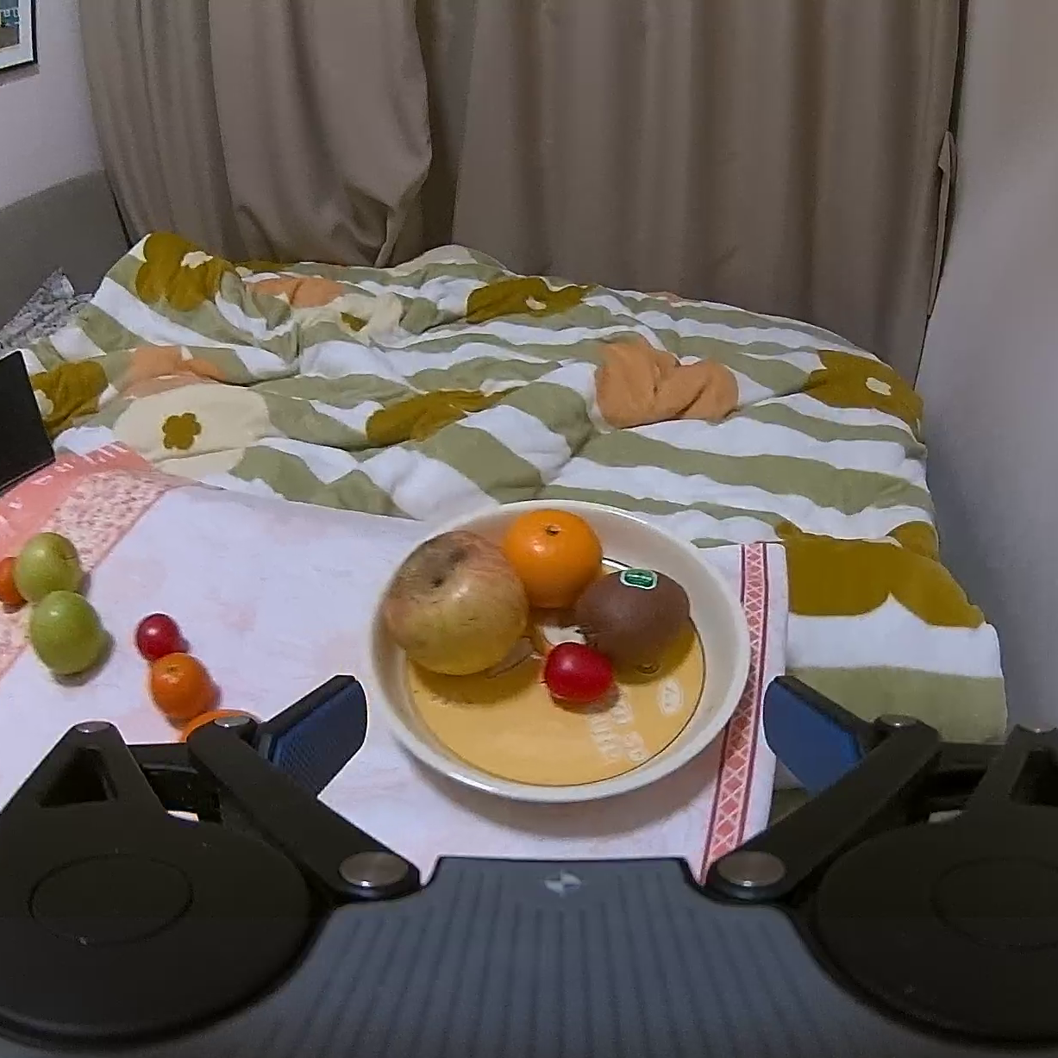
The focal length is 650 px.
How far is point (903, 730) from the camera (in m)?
0.083
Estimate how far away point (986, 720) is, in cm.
42.3
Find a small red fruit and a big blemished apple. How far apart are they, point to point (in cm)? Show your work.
Small red fruit: at (576, 672), depth ≈ 31.1 cm
Big blemished apple: at (457, 604), depth ≈ 29.5 cm
Gap in the image plane ≈ 6.6 cm
Depth gap = 31.1 - 29.5 = 1.6 cm
Straight-line distance = √(gap in the image plane² + depth gap²) = √(6.6² + 1.6²) = 6.8 cm
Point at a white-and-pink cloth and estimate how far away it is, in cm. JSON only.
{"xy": [276, 585], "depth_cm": 38.6}
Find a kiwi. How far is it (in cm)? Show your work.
Pixel: (631, 617)
Edge pixels: (596, 648), (681, 585)
Apparent span = √((681 - 596)² + (648 - 585)²) = 106 px
True span ≈ 5.6 cm
Depth = focal length · true span / apparent span = 650 · 5.6 / 106 = 34.3 cm
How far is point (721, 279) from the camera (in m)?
1.340
